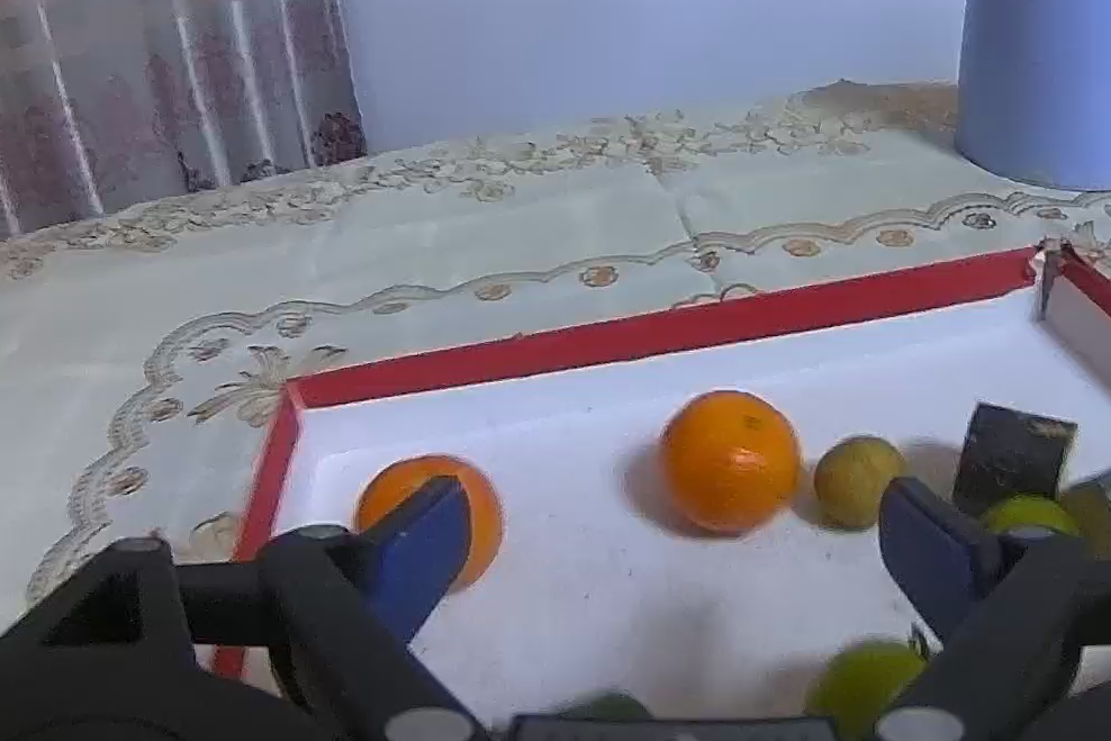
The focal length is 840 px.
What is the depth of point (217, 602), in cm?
8.3
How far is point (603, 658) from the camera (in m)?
0.212
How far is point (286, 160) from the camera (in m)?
1.195
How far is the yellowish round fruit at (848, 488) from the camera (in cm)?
25.5
